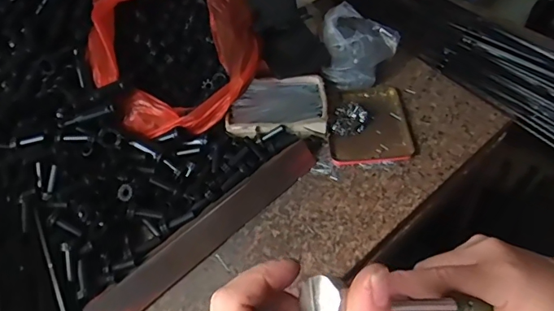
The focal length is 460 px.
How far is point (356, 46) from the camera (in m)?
0.624
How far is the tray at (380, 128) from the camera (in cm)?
58.9
